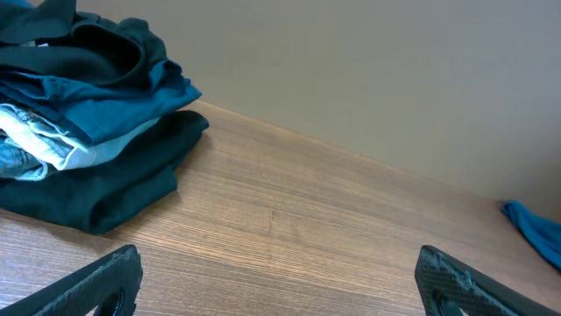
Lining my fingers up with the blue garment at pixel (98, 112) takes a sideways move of 7 inches to the left.
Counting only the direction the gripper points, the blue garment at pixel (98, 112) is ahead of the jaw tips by 7 inches.
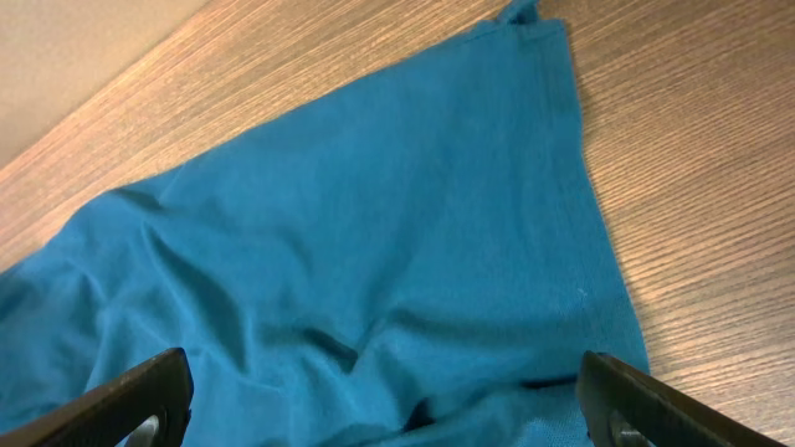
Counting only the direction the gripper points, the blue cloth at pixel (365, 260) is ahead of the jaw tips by 7 inches.
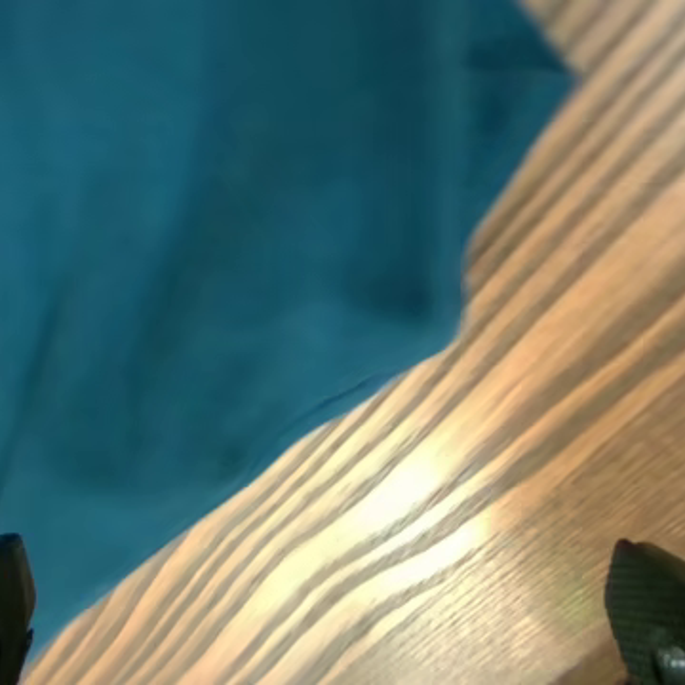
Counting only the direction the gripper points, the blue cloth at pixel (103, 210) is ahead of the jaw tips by 3 inches.
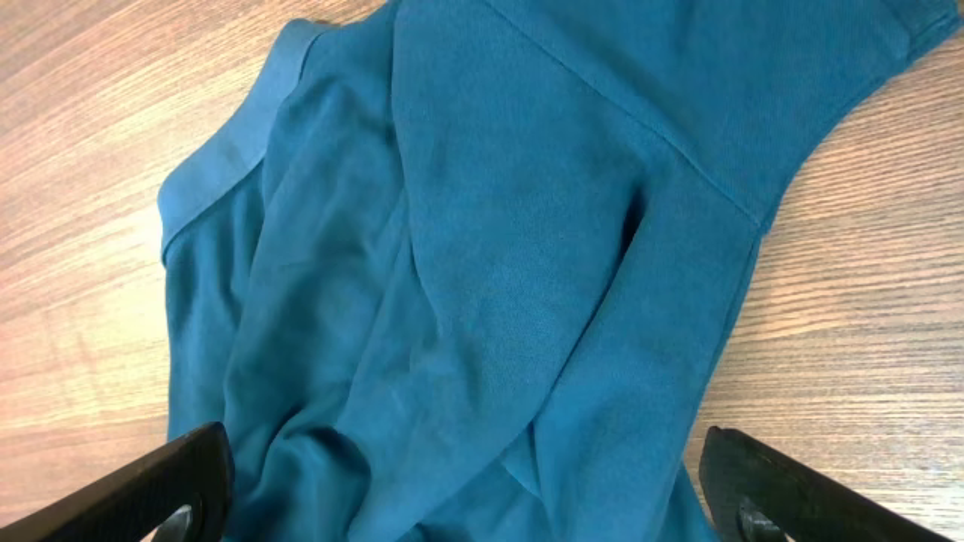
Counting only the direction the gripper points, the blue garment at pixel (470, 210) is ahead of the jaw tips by 7 inches.
